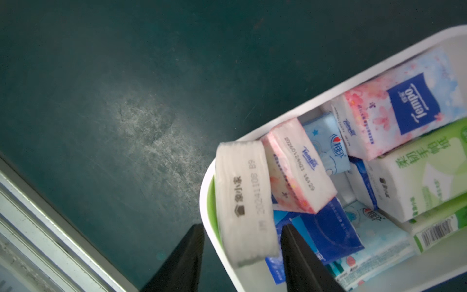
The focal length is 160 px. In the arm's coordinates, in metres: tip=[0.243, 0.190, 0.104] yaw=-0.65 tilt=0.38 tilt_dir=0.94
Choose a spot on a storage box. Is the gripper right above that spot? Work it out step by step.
Storage box: at (204, 199)
Spot straight below the gripper: (244, 238)
Gap right in the picture ≈ -0.026 m
Gap up in the picture ≈ 0.014 m
Picture right, in the arm's axes = (cos(yaw), sin(yaw)) = (cos(-0.65), sin(-0.65)) = (0.796, -0.605)
Picture up, in the arm's axes = (-sin(yaw), cos(yaw)) = (0.605, 0.796)
Move = gap right · picture right + gap up · picture up = -0.026 · (0.796, -0.605) + 0.014 · (0.605, 0.796) = (-0.012, 0.027) m
Goal = tip + move = (0.243, 0.190) + (-0.012, 0.027) = (0.231, 0.217) m
Length of the move = √((-0.012)² + 0.027²) = 0.030 m
Lined up (within 0.02 m)? 0.030 ≥ 0.02, so no
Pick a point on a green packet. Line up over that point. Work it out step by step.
Green packet: at (242, 199)
Spot straight below the gripper: (244, 238)
Gap right in the picture ≈ -0.001 m
Gap up in the picture ≈ 0.024 m
Picture right, in the arm's axes = (cos(yaw), sin(yaw)) = (cos(-0.65), sin(-0.65)) = (0.796, -0.605)
Picture up, in the arm's axes = (-sin(yaw), cos(yaw)) = (0.605, 0.796)
Move = gap right · picture right + gap up · picture up = -0.001 · (0.796, -0.605) + 0.024 · (0.605, 0.796) = (0.014, 0.020) m
Goal = tip + move = (0.243, 0.190) + (0.014, 0.020) = (0.257, 0.210) m
Length of the move = √(0.014² + 0.020²) = 0.024 m
Lined up before moving (within 0.02 m)? 0.024 ≥ 0.02, so no
